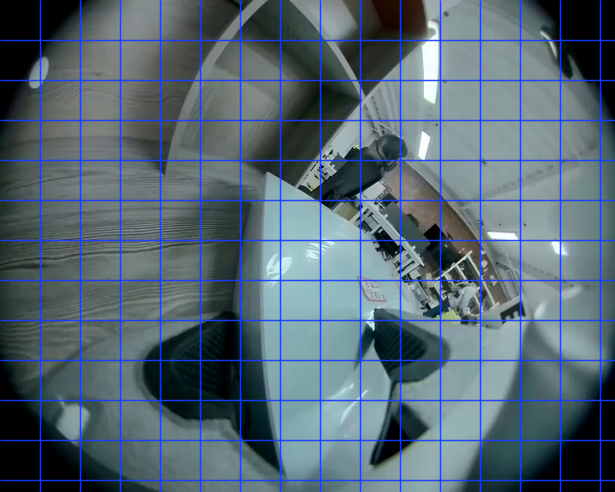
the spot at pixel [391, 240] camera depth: 2.38 m
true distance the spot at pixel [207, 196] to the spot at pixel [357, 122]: 4.92 m
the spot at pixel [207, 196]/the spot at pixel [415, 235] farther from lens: the spot at pixel [415, 235]
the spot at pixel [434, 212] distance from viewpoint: 3.47 m
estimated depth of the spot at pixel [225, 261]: 0.14 m
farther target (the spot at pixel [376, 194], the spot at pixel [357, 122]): the spot at pixel [357, 122]
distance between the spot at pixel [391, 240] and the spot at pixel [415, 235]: 0.61 m
